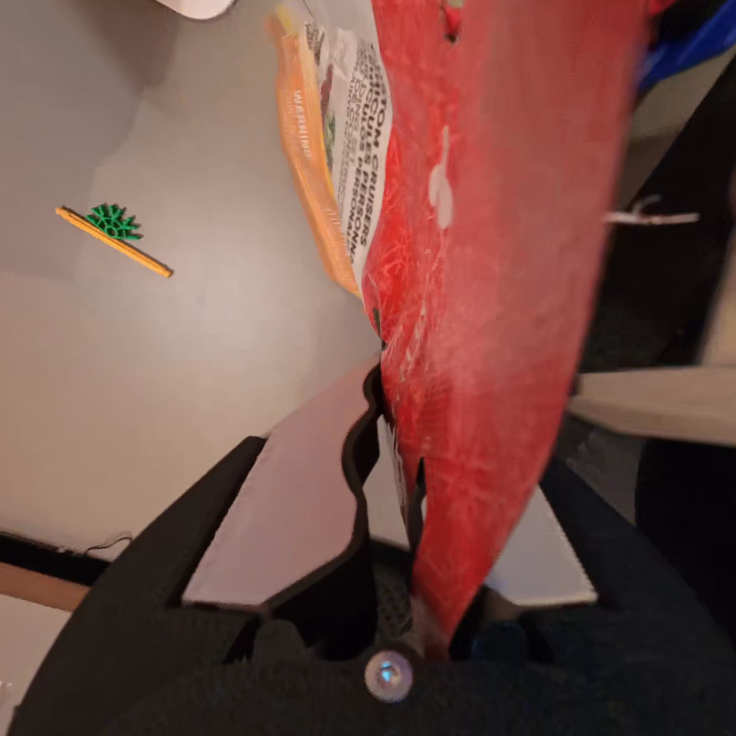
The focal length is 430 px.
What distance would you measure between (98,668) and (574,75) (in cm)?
9.0

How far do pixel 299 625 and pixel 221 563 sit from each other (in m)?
0.016

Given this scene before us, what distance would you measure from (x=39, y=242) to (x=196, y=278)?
0.118m

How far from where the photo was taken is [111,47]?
0.311 meters

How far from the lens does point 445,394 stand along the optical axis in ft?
0.229

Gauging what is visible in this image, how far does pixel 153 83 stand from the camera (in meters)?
0.318

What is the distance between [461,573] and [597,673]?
0.068 ft

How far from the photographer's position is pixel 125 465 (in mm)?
454

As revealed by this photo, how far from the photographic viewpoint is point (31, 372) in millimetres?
413

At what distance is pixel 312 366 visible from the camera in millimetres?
398

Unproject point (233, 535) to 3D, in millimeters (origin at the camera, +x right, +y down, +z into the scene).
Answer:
(-22, 29, 73)

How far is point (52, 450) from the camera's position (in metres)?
0.450

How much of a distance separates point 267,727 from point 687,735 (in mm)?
48

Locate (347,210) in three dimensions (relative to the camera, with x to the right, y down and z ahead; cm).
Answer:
(-0.5, -4.7, 13.6)

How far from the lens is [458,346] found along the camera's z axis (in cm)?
6.4

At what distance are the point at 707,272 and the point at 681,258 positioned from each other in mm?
26

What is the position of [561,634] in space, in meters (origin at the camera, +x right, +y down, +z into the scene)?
(0.027, 0.037, 0.055)

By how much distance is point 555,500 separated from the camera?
0.075 meters
